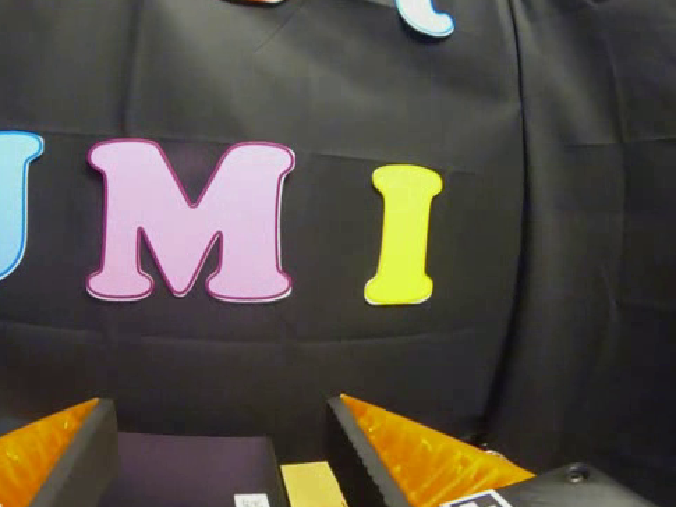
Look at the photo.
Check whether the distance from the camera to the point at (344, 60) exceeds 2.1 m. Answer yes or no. no
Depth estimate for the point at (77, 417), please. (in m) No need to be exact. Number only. 0.12
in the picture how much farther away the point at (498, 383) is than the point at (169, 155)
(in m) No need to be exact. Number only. 0.34
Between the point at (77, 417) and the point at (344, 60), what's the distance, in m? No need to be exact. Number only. 0.93
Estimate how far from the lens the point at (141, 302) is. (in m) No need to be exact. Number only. 0.74
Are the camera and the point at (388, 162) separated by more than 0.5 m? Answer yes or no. yes
